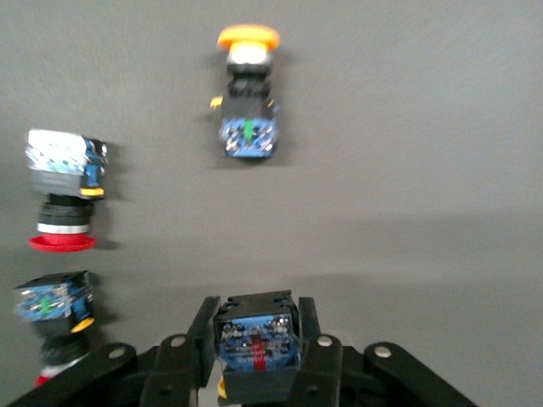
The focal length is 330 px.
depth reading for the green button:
no green button in this image
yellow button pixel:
x=254, y=348
